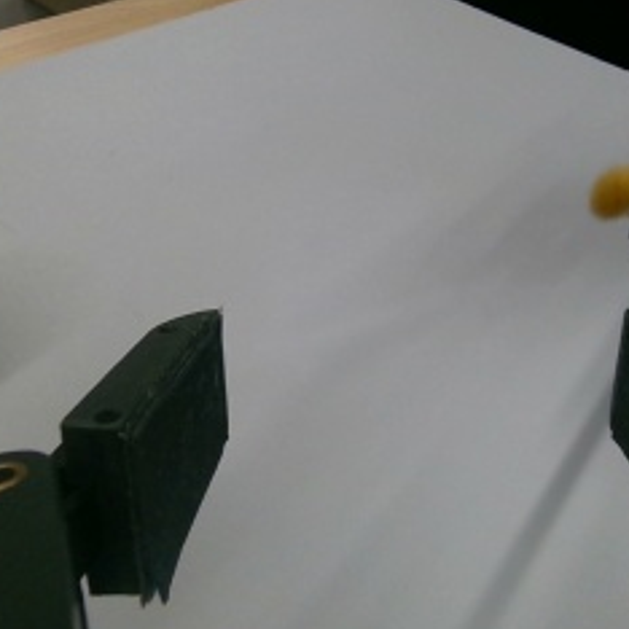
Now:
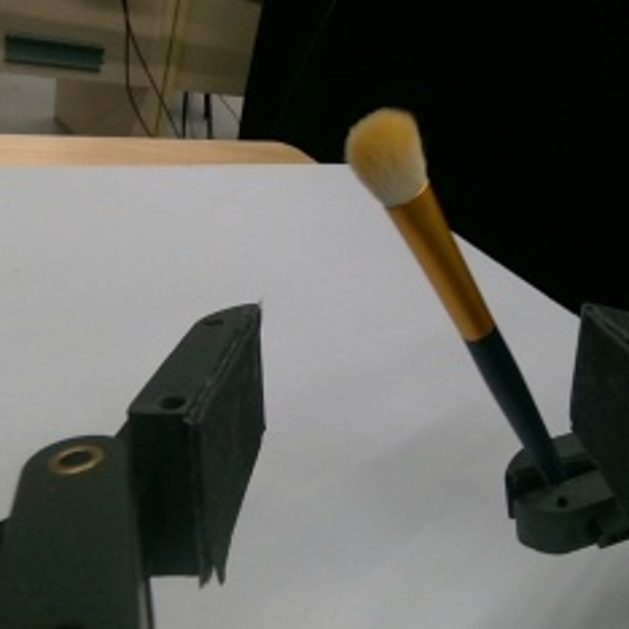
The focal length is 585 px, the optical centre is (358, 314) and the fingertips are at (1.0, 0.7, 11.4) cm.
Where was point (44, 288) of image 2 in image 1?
[144, 164]
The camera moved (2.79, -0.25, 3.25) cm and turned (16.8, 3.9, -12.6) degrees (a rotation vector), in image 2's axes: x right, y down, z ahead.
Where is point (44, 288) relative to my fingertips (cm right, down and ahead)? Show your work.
In image 1: (144, 164)
Lens distortion: small
Corrected for the turn = (144, 164) rotated by (-16.8, -3.9, 12.6) degrees = (127, 290)
Parallax in x = 127 - 44 = 83 px
Pixels from centre = 127 - 358 = -231 px
Depth = (focal length * move right - pixels from centre * move ahead) / parallax = (585 * 2.79 - (-231) * 3.25) / 83 = (1632.15 - (-750.75)) / 83 = 2382.9 / 83 = 28.7 cm
Right of the camera = (x - centre x) * depth / focal length = (44 - 358) * 28.7 / 585 = -15.4 cm
Down from the camera = (y - centre y) * depth / focal length = (288 - 314) * 28.7 / 585 = -1.3 cm
Offset = (right, down, depth) - fingertips = (-15.4, -1.3, 28.7) - (1.0, 0.7, 11.4) = (-16.4, -2.0, 17.3) cm
Between the fingers? no
